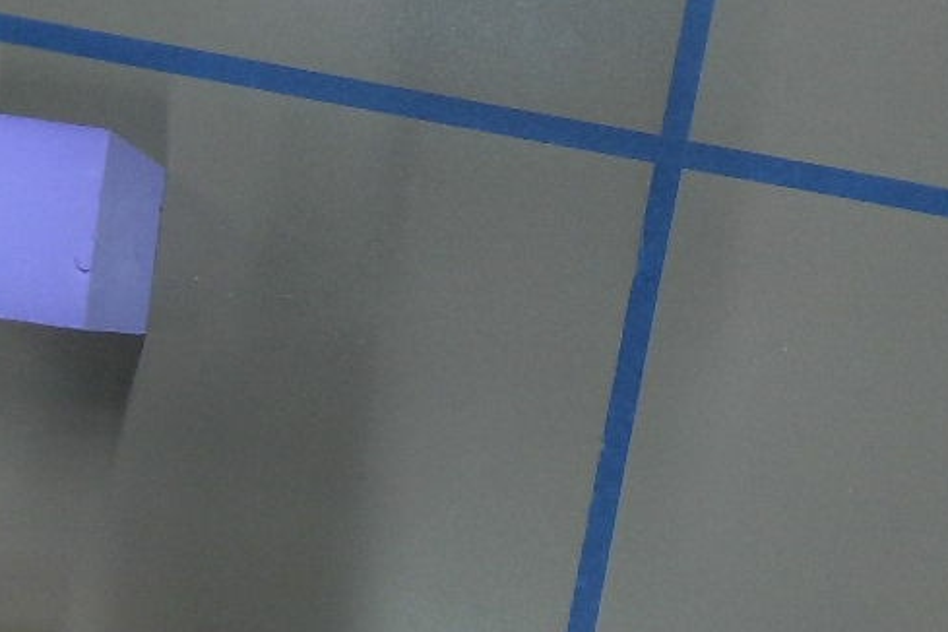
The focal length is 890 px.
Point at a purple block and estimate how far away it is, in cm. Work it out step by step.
Location: (24, 218)
Opposite edges: (13, 318), (39, 122)
Apparent size = √((39 - 13)² + (318 - 122)²) = 198 px
Actual size ≈ 5.8 cm
Depth = focal length · actual size / apparent size = 890 · 5.8 / 198 = 26.1 cm
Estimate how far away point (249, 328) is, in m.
0.325
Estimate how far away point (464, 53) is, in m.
0.324
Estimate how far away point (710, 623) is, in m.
0.325
